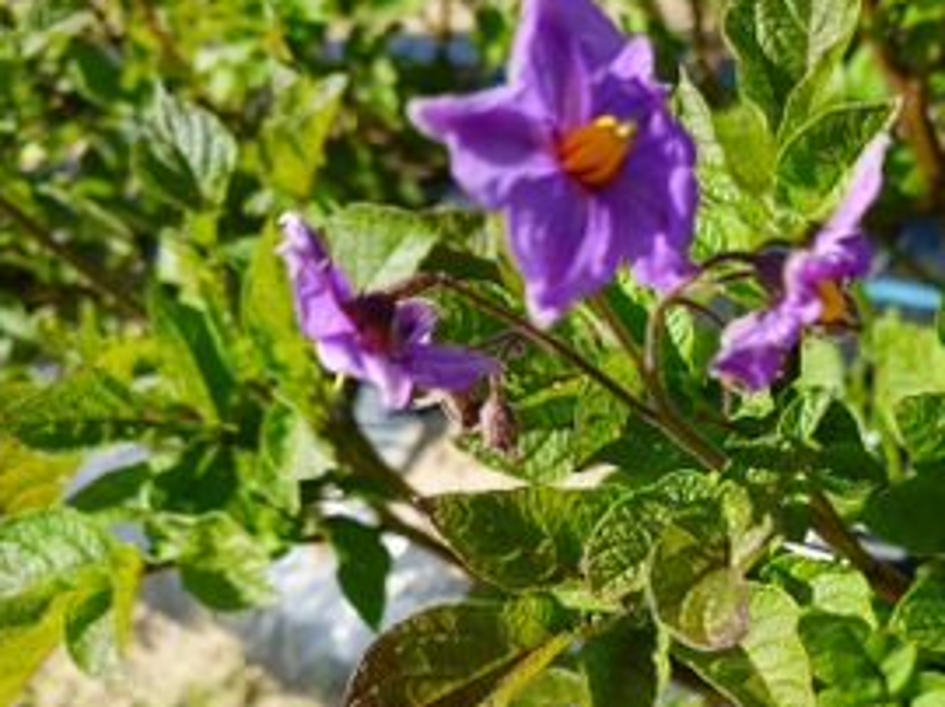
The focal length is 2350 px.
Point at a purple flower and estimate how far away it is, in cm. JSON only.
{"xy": [803, 285], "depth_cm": 26.6}
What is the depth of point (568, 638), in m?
0.305
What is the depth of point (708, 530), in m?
0.281
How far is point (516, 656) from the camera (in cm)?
30.3
